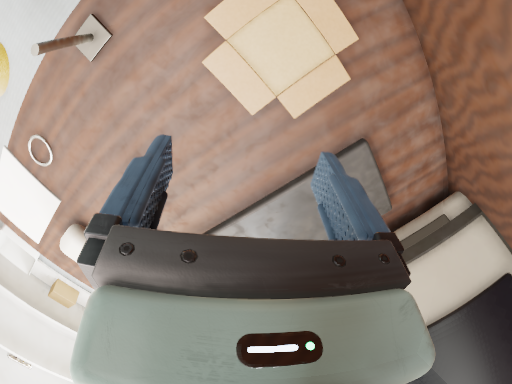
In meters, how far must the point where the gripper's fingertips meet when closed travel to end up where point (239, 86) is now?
0.240

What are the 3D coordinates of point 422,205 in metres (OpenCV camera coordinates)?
(0.460, 0.037, 0.547)

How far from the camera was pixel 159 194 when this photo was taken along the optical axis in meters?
0.122

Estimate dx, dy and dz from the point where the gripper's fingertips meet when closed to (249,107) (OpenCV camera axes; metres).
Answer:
(-0.004, -0.116, 0.214)

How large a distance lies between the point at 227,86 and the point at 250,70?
0.142 feet

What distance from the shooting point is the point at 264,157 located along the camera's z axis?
0.433 m

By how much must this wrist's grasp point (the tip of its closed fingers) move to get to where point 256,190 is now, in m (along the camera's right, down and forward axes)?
(0.007, 0.017, 0.326)

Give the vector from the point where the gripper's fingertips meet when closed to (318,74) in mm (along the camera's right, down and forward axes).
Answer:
(105, -166, 185)

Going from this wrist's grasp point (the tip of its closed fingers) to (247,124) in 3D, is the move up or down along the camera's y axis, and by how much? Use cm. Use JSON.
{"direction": "up", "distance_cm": 9.4}

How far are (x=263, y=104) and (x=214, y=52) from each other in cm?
11.4

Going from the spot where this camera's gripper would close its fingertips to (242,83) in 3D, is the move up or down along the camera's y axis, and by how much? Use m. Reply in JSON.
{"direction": "up", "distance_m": 0.147}

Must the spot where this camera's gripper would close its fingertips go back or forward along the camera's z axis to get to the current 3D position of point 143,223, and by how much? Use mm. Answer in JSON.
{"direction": "back", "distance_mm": 58}

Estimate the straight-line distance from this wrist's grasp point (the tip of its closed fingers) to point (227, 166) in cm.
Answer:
29.2

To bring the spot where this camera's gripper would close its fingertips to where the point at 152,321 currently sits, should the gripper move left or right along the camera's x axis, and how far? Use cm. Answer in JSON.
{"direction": "left", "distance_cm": 1.6}

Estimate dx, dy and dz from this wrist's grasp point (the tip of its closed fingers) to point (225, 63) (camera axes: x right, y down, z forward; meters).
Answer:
(-0.039, -0.172, 0.168)

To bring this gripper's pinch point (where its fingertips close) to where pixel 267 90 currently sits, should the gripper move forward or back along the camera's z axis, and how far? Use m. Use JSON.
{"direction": "forward", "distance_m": 0.199}

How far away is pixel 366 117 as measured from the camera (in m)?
0.391

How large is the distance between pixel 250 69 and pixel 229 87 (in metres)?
0.043

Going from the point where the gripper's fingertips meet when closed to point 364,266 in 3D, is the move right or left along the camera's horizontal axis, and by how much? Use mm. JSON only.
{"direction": "right", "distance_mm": 40}

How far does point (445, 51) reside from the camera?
247 mm
